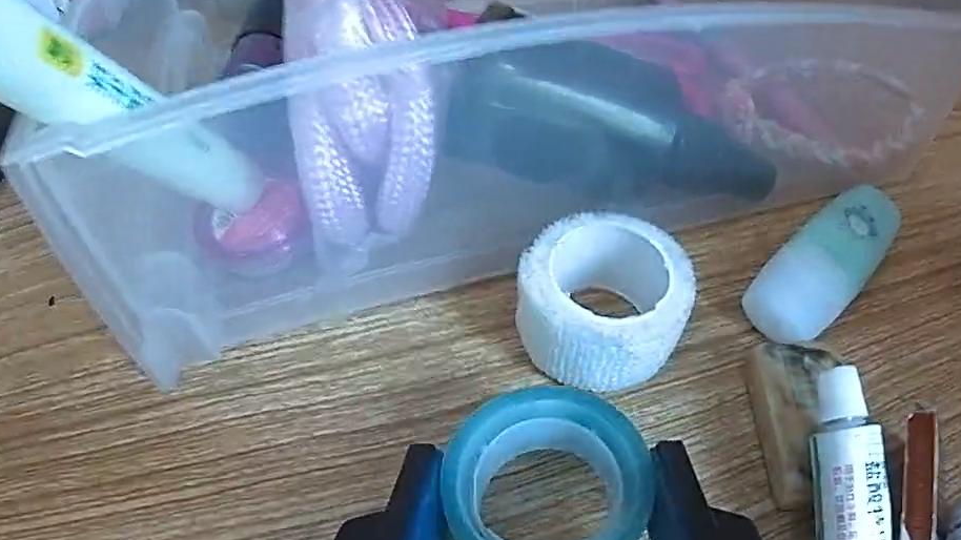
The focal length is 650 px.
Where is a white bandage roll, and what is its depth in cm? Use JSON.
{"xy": [580, 348], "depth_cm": 13.5}
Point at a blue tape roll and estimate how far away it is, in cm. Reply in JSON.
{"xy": [534, 419], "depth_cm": 12.0}
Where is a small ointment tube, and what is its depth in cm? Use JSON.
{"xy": [850, 462], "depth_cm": 11.6}
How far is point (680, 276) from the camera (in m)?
0.142
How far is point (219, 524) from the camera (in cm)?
12.3
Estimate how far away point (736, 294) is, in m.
0.173
